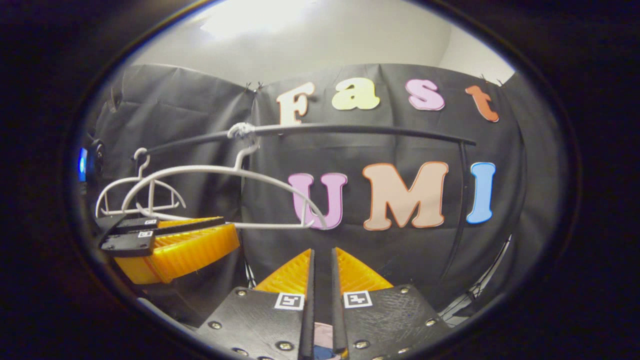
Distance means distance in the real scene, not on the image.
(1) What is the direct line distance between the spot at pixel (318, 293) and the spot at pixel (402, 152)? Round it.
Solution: roughly 85 cm
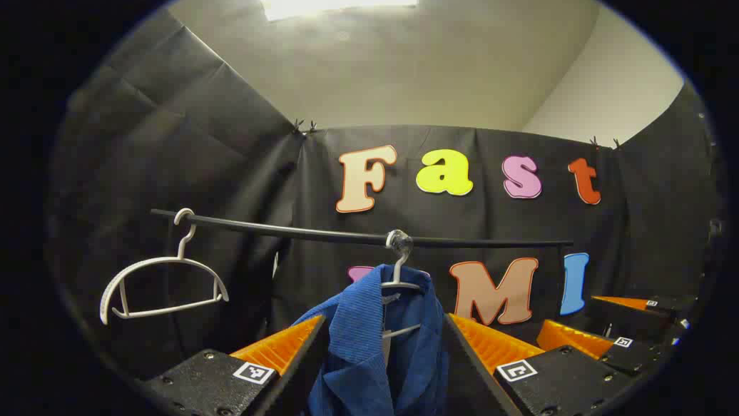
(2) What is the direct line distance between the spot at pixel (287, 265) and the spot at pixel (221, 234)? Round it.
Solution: roughly 34 cm
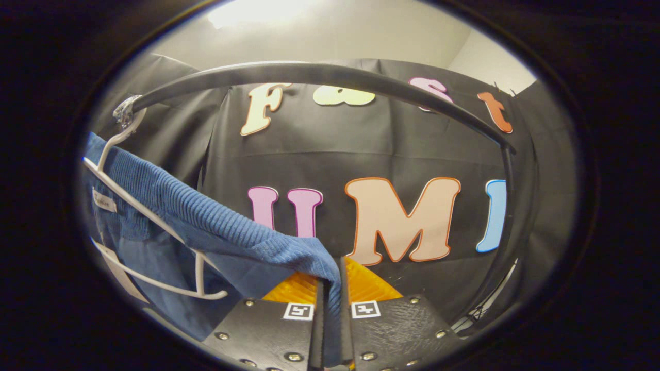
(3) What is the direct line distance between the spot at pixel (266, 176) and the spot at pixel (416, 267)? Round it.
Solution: roughly 60 cm
